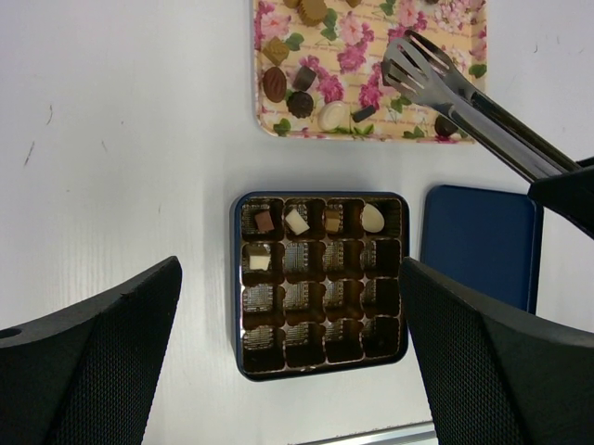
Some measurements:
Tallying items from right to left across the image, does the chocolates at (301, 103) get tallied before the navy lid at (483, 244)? no
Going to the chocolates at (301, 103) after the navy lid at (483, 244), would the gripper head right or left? left
